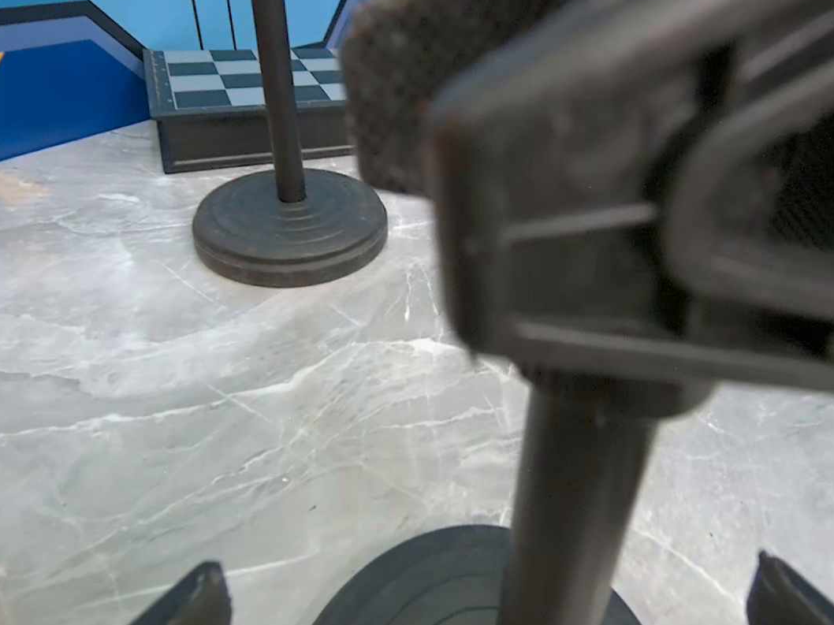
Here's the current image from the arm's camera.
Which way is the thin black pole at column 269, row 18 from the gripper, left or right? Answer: Left.
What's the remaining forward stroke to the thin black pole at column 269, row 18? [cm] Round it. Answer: 23 centimetres.
